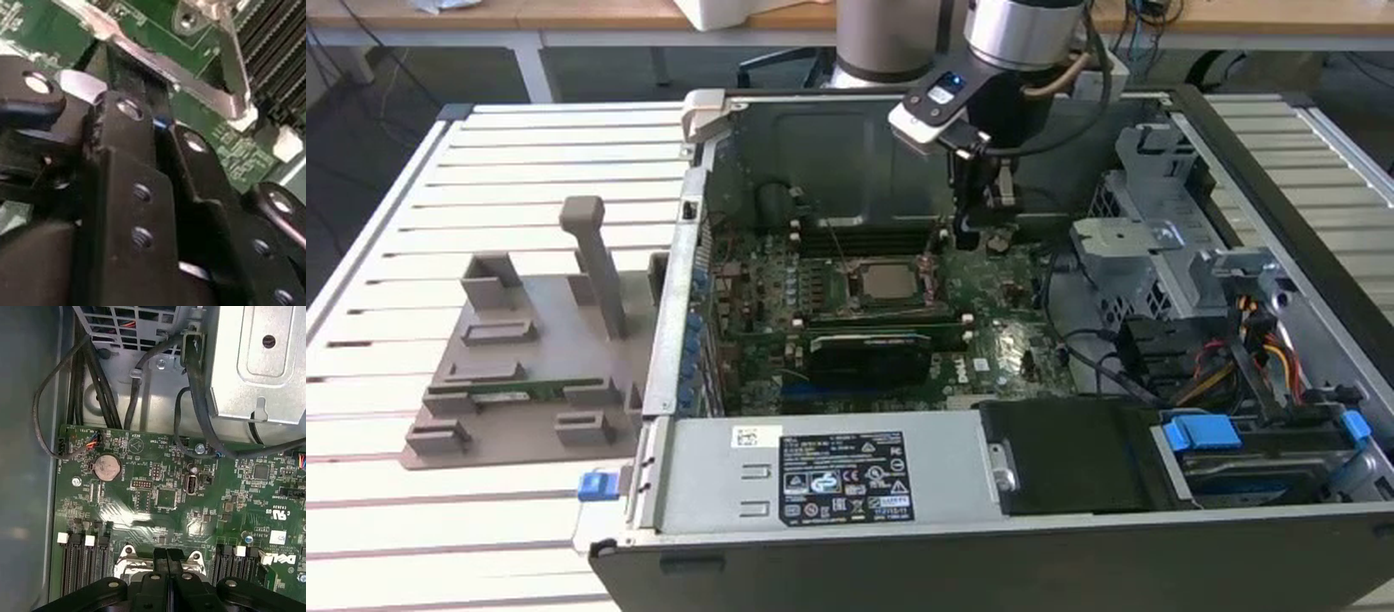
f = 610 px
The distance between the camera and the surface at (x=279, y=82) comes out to 21.4cm.
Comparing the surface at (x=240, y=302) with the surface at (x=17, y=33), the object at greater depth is the surface at (x=17, y=33).
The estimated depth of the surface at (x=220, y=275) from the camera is 9.7cm.
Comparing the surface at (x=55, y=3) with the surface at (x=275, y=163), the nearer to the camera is the surface at (x=55, y=3).
